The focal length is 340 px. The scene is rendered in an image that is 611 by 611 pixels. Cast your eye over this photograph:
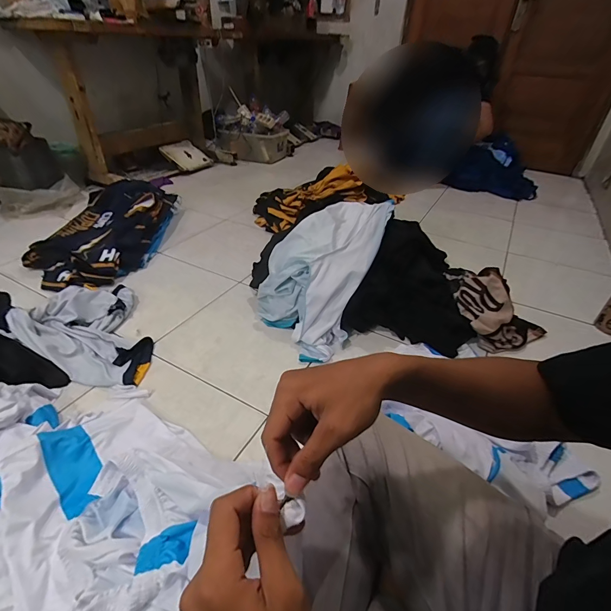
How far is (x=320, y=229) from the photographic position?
39.39 inches

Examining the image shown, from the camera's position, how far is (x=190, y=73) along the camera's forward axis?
2.02 meters

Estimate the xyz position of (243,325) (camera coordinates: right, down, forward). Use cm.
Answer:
(-18.3, 5.8, 100.7)

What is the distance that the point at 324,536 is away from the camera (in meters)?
0.45

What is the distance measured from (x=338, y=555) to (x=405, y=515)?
0.10 m

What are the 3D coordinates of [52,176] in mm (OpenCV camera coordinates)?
(-1174, -599, 1590)

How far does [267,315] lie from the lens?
1.02 metres

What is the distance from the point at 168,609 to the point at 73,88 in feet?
6.40

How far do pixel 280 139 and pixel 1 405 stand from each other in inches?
84.98

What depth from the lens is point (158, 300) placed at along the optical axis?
1.12 meters

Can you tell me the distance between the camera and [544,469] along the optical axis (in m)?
0.64

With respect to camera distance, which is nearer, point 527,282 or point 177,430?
point 177,430

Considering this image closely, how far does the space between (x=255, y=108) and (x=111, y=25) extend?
38.43 inches

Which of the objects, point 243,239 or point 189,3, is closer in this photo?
point 243,239

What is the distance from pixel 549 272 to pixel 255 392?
1178mm

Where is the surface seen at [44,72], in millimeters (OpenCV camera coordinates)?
(-1187, -1058, 1557)

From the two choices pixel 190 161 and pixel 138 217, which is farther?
pixel 190 161

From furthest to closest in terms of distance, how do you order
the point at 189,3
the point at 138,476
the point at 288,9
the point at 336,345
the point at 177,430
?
1. the point at 288,9
2. the point at 189,3
3. the point at 336,345
4. the point at 177,430
5. the point at 138,476

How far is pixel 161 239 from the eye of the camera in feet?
4.59

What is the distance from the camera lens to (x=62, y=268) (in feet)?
3.67

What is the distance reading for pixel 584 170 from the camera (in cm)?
178.8

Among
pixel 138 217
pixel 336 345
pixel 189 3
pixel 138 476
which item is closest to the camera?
pixel 138 476

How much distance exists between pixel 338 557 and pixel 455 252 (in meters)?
1.26
